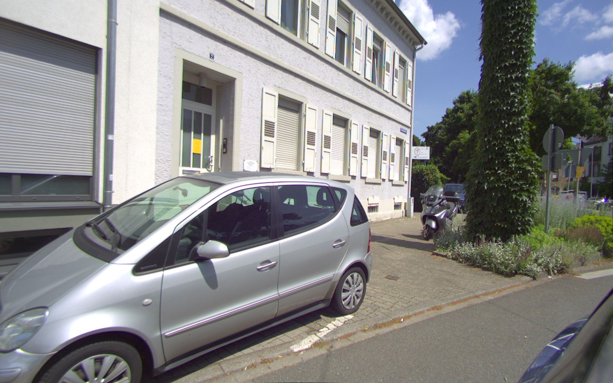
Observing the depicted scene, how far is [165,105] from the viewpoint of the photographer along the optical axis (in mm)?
5805

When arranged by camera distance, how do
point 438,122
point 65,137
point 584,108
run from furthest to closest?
point 438,122, point 584,108, point 65,137

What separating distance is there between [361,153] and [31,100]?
9361mm

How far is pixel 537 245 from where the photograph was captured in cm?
609

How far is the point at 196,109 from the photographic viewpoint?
705cm

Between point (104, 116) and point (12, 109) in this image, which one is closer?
point (12, 109)

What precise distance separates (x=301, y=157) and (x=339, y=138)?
90.6 inches

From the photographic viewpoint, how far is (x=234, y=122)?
7.07m

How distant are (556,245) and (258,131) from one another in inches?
260

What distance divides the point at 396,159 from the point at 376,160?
207 centimetres

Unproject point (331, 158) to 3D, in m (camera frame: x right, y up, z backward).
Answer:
(0.92, 0.90, -10.04)

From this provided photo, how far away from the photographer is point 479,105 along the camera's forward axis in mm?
6850

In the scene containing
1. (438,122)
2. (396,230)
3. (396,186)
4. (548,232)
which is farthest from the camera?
(438,122)

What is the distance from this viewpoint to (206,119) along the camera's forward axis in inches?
296

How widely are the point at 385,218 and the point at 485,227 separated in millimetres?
6666

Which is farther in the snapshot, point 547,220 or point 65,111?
point 547,220

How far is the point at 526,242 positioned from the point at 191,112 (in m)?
7.12

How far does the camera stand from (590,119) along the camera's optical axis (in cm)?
2150

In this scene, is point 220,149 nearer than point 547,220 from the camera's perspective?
Yes

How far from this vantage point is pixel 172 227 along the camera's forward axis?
11.7 feet

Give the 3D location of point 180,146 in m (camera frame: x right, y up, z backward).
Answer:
(-2.56, 0.84, -6.67)

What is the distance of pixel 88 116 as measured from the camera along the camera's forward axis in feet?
16.4

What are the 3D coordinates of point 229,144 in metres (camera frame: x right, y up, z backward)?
(-1.66, 0.94, -7.18)
